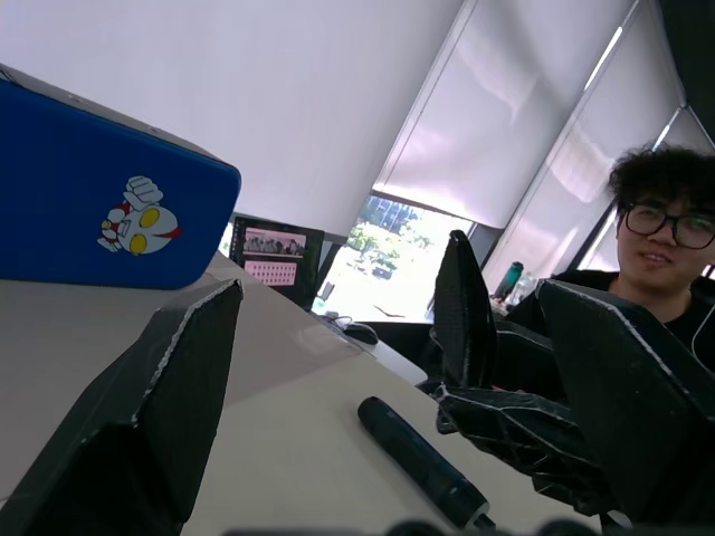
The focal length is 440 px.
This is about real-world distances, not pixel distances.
Checking: how far is the spot at pixel [149, 141] from the spot at pixel [620, 173]?
Answer:
32.3 inches
How far off is the spot at pixel [84, 128] from whoever took this picture?
Answer:
16.8 inches
Checking: how far is the spot at pixel [331, 440] from my camera right now?
Answer:
17.8 inches
So which is further, the spot at pixel [149, 141] or the spot at pixel [620, 173]?
Answer:
the spot at pixel [620, 173]
How far is the spot at pixel [331, 377] to the spot at pixel [264, 254]?
Answer:
21.3 inches
If I'm looking through this camera, how far away is the spot at pixel [159, 133]?
Answer:
21.1 inches
what is distance of the spot at pixel [331, 377] to the camera
Answer:
22.8 inches
